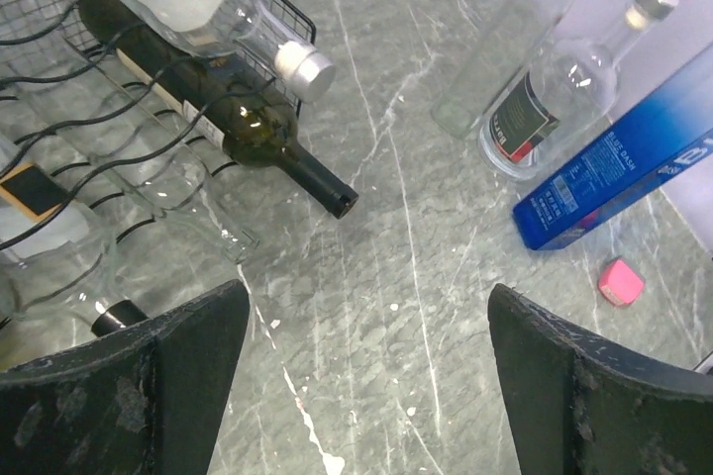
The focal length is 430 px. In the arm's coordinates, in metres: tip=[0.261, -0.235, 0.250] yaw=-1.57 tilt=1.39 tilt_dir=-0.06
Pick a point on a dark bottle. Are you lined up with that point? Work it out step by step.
Dark bottle: at (262, 134)
Going straight down, the gripper lands at: (277, 390)
Offset right in the image ≈ -0.047 m
Offset up in the image ≈ 0.196 m
Image right, in the arm's axes = (cos(yaw), sin(yaw)) = (cos(-1.57), sin(-1.57)) = (0.001, -1.000)
Image up, in the arm's axes = (-sin(yaw), cos(yaw)) = (1.000, 0.001)
Move = offset right * image right + offset up * image up = -0.047 * (0.001, -1.000) + 0.196 * (1.000, 0.001) = (0.196, 0.047) m
New position = tip + move = (0.261, -0.235) + (0.196, 0.047) = (0.457, -0.188) m
Distance to move = sqrt(0.196^2 + 0.047^2) = 0.202 m
Lined up (within 0.02 m)? 0.202 >= 0.02, so no
